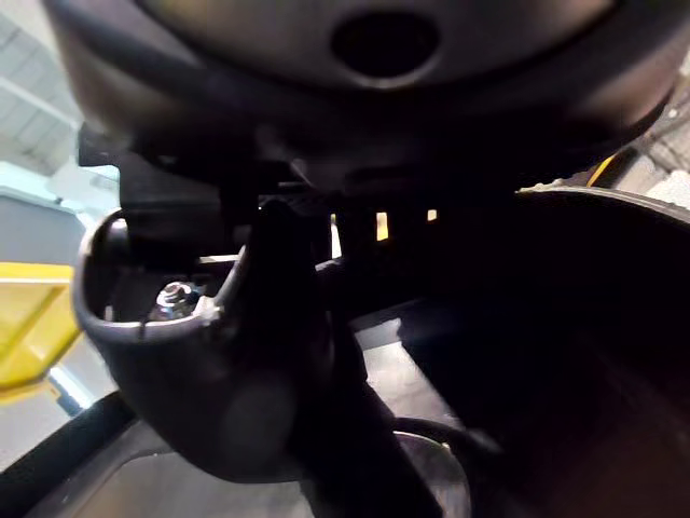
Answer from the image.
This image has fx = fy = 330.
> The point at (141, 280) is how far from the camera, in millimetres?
Around 63 millimetres.
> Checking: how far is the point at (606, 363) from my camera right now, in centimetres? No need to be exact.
It's 11 centimetres away.
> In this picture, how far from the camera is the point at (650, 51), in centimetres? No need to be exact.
5 centimetres, roughly.
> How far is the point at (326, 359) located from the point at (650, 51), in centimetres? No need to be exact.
Roughly 8 centimetres.
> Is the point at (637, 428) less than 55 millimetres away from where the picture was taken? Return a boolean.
False
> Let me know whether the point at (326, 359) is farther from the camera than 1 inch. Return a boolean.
True
